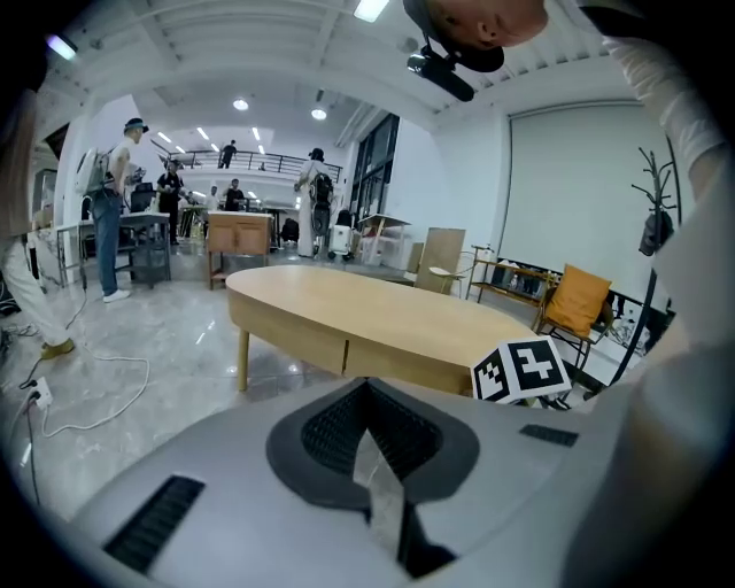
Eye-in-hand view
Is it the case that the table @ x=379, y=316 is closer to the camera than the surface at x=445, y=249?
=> yes
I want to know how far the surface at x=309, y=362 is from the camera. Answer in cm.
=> 37.7cm
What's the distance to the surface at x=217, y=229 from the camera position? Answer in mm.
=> 1256mm
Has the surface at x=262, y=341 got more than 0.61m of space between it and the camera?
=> yes
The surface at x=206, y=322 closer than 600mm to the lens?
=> no
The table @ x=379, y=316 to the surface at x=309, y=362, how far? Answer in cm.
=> 19.4cm
